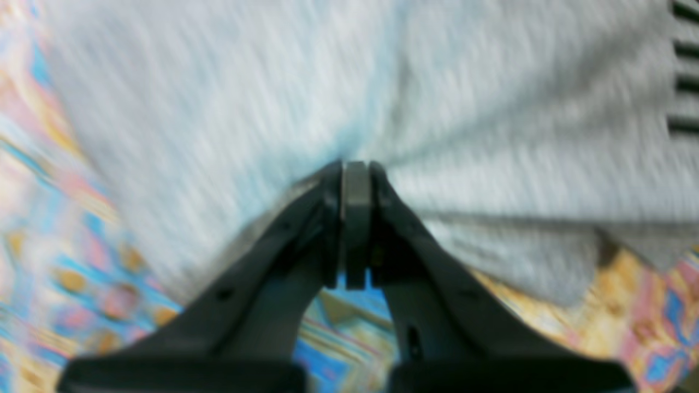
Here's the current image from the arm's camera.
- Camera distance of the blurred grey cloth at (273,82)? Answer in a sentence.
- The camera is separated from the blurred grey cloth at (273,82) by 12.5 cm.
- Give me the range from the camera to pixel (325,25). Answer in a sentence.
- From the lens, pixel (325,25) is about 12.4 cm away.
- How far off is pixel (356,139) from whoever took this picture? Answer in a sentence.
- Along the camera's viewing axis, pixel (356,139) is 12.5 cm out.
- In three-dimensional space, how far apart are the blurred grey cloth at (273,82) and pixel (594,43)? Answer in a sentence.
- The estimated distance from pixel (594,43) to the blurred grey cloth at (273,82) is 14.8 cm.
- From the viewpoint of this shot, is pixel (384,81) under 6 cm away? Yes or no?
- no
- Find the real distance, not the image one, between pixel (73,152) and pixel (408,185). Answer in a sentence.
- As the crow flies, pixel (73,152) to pixel (408,185) is 14.7 cm.
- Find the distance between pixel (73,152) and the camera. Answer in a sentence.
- From where the picture was taken, pixel (73,152) is about 12.9 cm away.
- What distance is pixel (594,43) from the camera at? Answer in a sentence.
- Pixel (594,43) appears at a camera distance of 13.6 cm.
